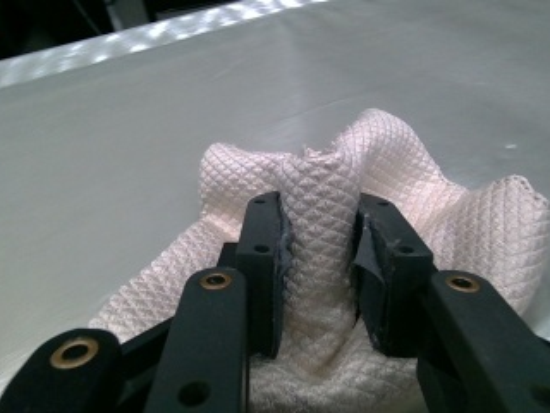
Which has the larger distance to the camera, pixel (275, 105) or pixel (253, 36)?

pixel (253, 36)

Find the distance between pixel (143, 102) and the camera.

approximately 20.5 cm

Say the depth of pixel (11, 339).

approximately 11.9 cm

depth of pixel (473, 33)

approximately 24.2 cm

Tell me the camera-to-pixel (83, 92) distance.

approximately 21.4 cm

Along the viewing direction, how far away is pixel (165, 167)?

approximately 16.9 cm

